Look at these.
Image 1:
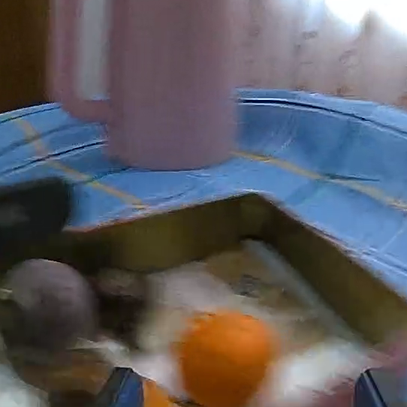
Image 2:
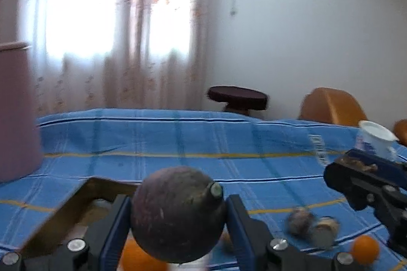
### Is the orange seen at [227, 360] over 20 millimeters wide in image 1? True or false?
True

